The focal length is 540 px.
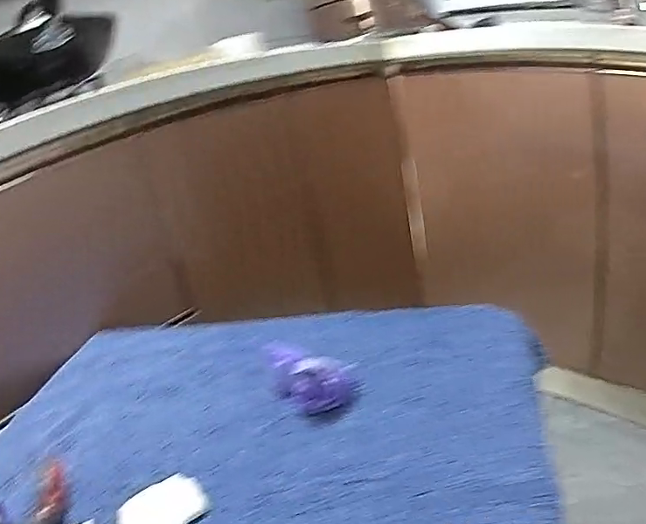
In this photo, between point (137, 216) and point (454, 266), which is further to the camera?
point (454, 266)

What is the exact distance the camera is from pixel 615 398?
39.57 inches

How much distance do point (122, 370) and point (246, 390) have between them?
19.5 cm

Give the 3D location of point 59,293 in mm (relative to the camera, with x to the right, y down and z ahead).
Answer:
(-368, 29, 696)

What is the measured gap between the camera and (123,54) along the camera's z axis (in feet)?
4.131

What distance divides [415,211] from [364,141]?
0.218 meters

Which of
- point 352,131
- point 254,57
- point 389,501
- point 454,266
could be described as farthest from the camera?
point 454,266

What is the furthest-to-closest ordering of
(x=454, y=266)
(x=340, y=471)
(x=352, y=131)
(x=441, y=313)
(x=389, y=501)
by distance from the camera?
1. (x=454, y=266)
2. (x=352, y=131)
3. (x=441, y=313)
4. (x=340, y=471)
5. (x=389, y=501)

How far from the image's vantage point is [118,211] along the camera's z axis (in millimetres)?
751

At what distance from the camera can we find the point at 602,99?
2.726 ft

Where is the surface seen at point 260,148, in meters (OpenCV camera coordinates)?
(-0.106, -0.202, 0.920)

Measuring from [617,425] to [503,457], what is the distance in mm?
822

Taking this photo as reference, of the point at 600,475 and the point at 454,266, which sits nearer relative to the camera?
the point at 600,475

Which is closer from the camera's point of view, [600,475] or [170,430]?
[170,430]

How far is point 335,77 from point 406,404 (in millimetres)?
755

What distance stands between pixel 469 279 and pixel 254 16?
3.323ft

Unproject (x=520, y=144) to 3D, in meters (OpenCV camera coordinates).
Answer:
(0.375, -0.244, 0.982)

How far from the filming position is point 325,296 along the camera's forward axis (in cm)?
107.7

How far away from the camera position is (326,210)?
1.051 m

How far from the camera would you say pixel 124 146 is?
0.746m

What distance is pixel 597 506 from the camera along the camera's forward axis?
0.815 meters

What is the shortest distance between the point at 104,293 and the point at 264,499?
48.2cm

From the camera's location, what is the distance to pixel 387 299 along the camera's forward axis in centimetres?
122.1
